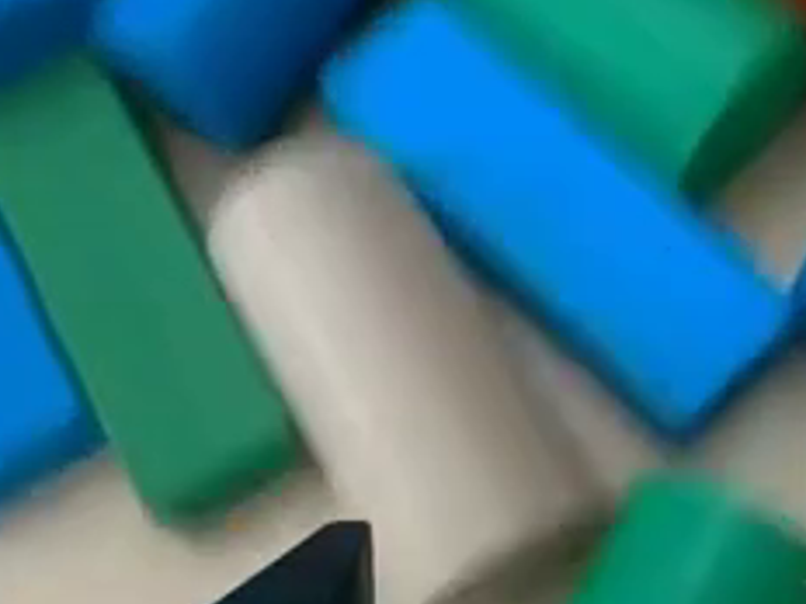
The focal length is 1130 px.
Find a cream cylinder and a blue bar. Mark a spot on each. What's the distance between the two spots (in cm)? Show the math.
Cream cylinder: at (436, 435), depth ≈ 13.8 cm
Blue bar: at (637, 282), depth ≈ 15.3 cm
Gap in the image plane ≈ 3.4 cm
Depth gap = 15.3 - 13.8 = 1.5 cm
Straight-line distance = √(gap in the image plane² + depth gap²) = √(3.4² + 1.5²) = 3.7 cm
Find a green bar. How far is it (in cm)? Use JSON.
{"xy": [182, 390], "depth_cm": 15.6}
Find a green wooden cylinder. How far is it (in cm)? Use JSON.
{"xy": [623, 8], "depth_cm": 15.4}
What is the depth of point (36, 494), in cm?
16.8
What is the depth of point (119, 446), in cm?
15.4
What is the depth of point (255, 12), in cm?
16.4
